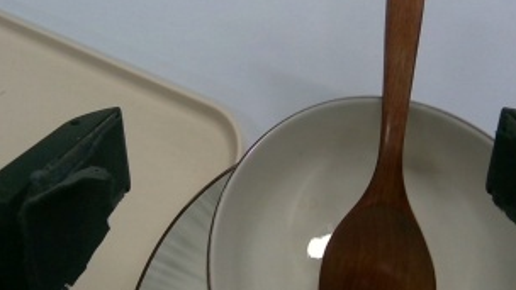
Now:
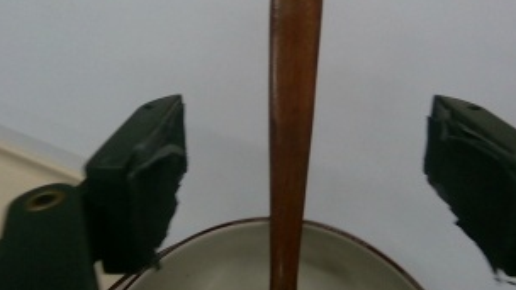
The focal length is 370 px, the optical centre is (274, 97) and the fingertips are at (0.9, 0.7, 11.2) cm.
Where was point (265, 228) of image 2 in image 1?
[375, 104]
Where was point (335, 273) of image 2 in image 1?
[425, 174]
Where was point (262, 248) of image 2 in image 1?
[369, 126]
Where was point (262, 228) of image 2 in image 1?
[371, 105]
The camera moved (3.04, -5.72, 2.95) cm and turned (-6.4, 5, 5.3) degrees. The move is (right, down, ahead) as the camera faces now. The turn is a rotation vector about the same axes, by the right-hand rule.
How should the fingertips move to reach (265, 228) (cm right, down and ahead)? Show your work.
Match in image 1: (375, 104)
Lens distortion: small
With the camera's turn undone = (375, 104) rotated by (6.4, -5, -5.3) degrees = (340, 55)
Parallax in y = 55 − 228 = -173 px
Pixels from centre = 55 − 97 = -42 px
Depth = (focal length × move down − pixels from centre × move ahead) ÷ parallax = (370 × (-5.72) − (-42) × 2.95) ÷ (-173) = (-2116.4 − (-123.9)) ÷ (-173) = -1992.5 ÷ (-173) = 11.5 cm
Right of the camera = (x − centre x) × depth ÷ focal length = (265 − 274) × 11.5 ÷ 370 = -0.3 cm
Down from the camera = (y − centre y) × depth ÷ focal length = (228 − 97) × 11.5 ÷ 370 = 4.1 cm
Offset = (right, down, depth) − fingertips = (-0.3, 4.1, 11.5) − (0.9, 0.7, 11.2) = (-1.2, 3.4, 0.3) cm
Would closing now pinch that exact spot? no
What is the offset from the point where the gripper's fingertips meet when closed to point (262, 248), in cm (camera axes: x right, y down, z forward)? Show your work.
Match in image 1: (369, 126)
Lens distortion: small
With the camera's turn undone = (369, 126) rotated by (6.4, -5, -5.3) degrees = (335, 77)
Parallax in y = 77 − 248 = -171 px
Pixels from centre = 77 − 97 = -20 px
Depth = (focal length × move down − pixels from centre × move ahead) ÷ parallax = (370 × (-5.72) − (-20) × 2.95) ÷ (-171) = (-2116.4 − (-59)) ÷ (-171) = -2057.4 ÷ (-171) = 12.0 cm
Right of the camera = (x − centre x) × depth ÷ focal length = (262 − 274) × 12.0 ÷ 370 = -0.4 cm
Down from the camera = (y − centre y) × depth ÷ focal length = (248 − 97) × 12.0 ÷ 370 = 4.9 cm
Offset = (right, down, depth) − fingertips = (-0.4, 4.9, 12.0) − (0.9, 0.7, 11.2) = (-1.3, 4.2, 0.8) cm
Would closing now pinch that exact spot? no
